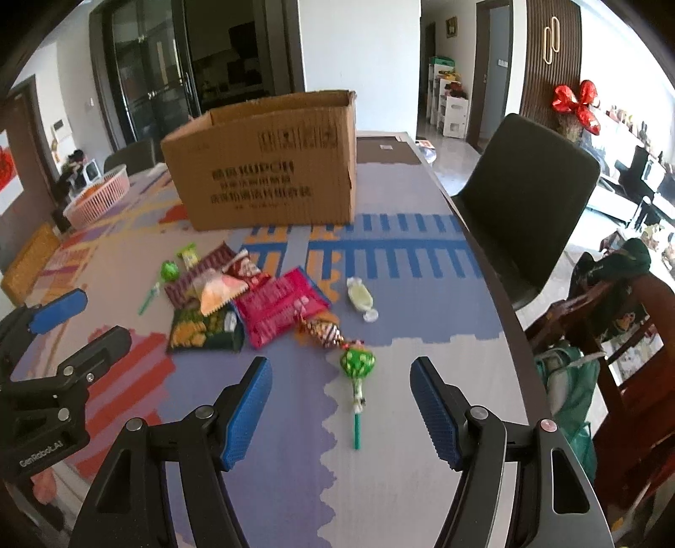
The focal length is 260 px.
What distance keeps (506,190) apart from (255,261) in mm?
650

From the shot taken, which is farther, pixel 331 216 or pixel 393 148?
pixel 393 148

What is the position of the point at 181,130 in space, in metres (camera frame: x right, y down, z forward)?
(-0.216, -0.216, 0.252)

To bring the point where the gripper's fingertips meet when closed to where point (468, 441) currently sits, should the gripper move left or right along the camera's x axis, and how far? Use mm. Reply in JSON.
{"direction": "right", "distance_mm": 37}

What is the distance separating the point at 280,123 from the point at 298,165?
0.169 feet

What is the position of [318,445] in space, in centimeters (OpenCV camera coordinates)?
(-1.6, 10.9, 16.0)

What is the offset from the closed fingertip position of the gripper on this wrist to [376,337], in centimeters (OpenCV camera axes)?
(2.8, 0.3, 8.7)

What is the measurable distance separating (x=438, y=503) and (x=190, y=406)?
0.206 meters

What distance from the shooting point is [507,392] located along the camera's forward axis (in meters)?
0.171

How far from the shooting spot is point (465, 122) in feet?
8.643

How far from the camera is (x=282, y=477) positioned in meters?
0.144

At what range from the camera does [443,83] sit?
252.3cm

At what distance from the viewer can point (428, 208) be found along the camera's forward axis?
33.9 centimetres

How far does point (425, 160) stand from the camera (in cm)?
46.1

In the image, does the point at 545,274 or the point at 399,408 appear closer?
the point at 399,408

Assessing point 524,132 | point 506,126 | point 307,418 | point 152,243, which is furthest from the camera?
point 506,126

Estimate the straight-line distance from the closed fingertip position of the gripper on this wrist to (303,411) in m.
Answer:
0.078

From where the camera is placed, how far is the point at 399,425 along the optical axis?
16.7cm

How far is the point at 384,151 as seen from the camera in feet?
1.630

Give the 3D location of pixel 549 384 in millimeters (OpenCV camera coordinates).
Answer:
(341, 155, 305)

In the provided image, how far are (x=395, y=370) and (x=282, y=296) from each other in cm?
11.5

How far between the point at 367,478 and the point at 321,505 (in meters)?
0.037

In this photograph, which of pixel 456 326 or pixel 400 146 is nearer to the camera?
pixel 456 326

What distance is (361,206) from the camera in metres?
0.347

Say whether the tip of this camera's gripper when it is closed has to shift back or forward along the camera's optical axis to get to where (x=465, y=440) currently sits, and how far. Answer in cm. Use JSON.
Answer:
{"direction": "back", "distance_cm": 6.7}

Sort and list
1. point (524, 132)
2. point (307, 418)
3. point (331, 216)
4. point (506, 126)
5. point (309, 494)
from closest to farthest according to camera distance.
point (309, 494), point (307, 418), point (331, 216), point (524, 132), point (506, 126)

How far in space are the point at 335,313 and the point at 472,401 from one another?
0.461 ft
